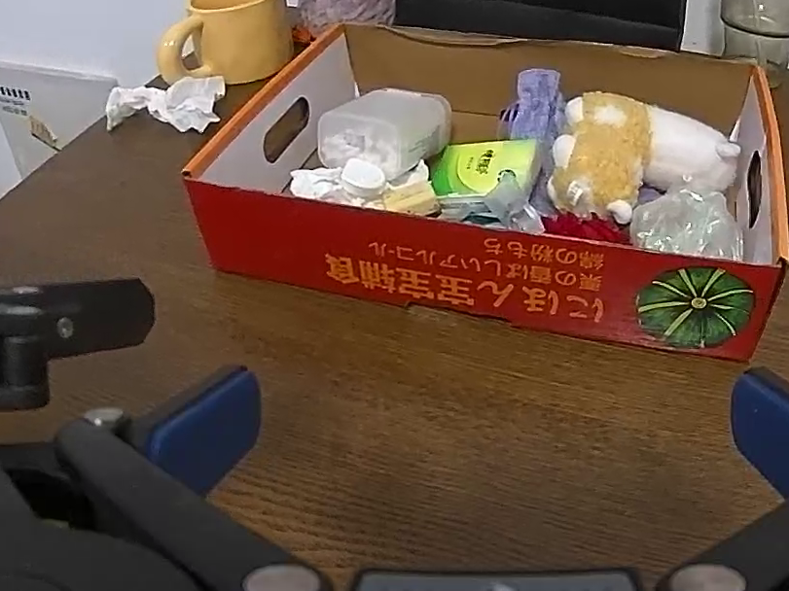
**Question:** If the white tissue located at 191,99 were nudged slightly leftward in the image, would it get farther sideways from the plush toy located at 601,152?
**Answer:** Yes.

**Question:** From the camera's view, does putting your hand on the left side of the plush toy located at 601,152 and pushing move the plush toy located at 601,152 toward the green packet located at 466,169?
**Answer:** No.

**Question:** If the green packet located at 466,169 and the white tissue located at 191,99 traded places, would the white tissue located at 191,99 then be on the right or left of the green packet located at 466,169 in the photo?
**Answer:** Right.

